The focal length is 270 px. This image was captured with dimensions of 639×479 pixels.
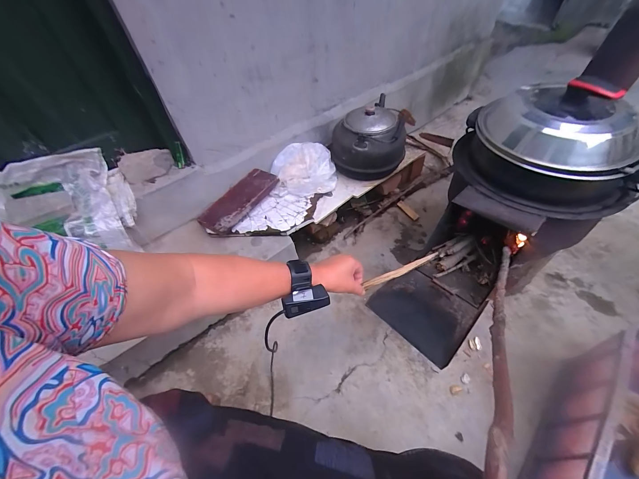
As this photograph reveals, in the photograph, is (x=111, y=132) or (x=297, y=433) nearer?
(x=297, y=433)

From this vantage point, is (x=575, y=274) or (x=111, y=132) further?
(x=575, y=274)

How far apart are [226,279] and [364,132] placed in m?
0.708

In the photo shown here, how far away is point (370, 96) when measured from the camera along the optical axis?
1.132 m

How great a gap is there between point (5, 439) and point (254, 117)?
917 mm

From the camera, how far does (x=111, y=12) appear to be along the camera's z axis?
1.859ft

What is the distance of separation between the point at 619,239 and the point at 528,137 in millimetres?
704

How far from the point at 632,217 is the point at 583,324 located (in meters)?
0.626

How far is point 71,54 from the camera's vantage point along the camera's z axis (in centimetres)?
63.7

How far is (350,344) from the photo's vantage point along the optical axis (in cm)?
78.9

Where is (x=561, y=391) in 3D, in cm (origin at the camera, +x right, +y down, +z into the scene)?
(55.8, 35.0, 63.0)

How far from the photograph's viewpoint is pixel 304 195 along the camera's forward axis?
0.923 meters

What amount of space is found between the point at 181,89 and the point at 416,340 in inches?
32.76

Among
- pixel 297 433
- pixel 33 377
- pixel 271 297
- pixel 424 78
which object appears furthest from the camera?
pixel 424 78

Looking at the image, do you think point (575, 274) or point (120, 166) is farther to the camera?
point (575, 274)

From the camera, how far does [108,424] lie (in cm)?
19.7

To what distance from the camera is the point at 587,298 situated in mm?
834

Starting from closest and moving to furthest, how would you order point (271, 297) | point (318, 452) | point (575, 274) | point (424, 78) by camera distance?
point (318, 452) → point (271, 297) → point (575, 274) → point (424, 78)

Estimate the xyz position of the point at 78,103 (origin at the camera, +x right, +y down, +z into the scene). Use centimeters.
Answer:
(-62.8, -35.5, 70.9)

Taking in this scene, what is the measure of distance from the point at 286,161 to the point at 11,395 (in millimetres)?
924

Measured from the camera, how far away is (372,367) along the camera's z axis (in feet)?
2.444

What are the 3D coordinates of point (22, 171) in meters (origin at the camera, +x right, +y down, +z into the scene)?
(-0.758, -0.173, 0.696)

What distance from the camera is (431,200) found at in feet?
3.740
